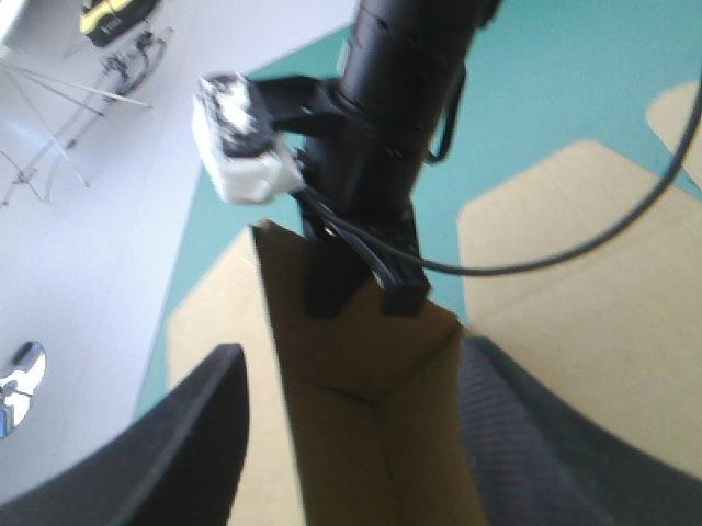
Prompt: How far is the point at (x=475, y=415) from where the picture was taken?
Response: About 4.1 inches.

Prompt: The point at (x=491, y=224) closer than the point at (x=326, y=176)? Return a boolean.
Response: False

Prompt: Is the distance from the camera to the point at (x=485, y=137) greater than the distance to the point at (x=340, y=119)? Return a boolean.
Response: True

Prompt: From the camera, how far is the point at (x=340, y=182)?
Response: About 10.0 inches.

